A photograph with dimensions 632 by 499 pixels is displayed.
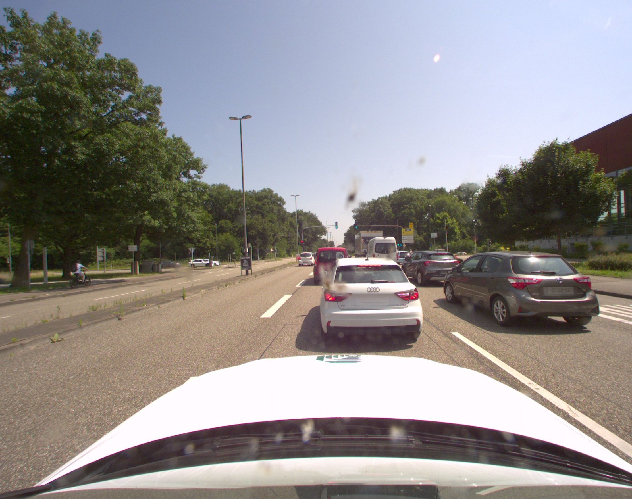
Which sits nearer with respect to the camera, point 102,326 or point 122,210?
point 102,326

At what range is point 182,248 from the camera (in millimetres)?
74481

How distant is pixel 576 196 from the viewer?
15.3 meters

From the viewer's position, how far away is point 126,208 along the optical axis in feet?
66.8

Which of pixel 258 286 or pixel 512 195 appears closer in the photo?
pixel 258 286

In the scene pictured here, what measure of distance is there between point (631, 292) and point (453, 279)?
632 centimetres

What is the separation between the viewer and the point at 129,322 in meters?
6.44

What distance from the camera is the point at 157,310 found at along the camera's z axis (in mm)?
7864

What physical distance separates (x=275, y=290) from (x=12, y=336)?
7176mm

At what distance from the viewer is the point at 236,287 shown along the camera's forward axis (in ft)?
40.9

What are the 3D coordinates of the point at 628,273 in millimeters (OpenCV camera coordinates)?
(13289, 1035, 10772)

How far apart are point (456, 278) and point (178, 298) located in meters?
8.43

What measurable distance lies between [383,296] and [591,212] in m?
19.2

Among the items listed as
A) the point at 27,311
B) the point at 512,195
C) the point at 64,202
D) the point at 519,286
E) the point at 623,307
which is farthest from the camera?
the point at 512,195

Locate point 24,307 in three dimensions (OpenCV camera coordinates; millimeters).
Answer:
(-11396, 2248, 11713)

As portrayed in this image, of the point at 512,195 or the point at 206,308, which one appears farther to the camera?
the point at 512,195

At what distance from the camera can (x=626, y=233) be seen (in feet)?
68.1

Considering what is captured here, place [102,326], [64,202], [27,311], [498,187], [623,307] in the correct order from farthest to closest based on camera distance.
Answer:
[498,187] > [64,202] > [27,311] > [623,307] > [102,326]

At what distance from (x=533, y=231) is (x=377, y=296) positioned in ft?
64.1

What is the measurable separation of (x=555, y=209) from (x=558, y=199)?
73 cm

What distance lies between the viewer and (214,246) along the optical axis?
76072 millimetres

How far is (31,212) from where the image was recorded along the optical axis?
55.4ft

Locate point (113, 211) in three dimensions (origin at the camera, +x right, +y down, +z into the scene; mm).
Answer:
(-14960, -2774, 21655)
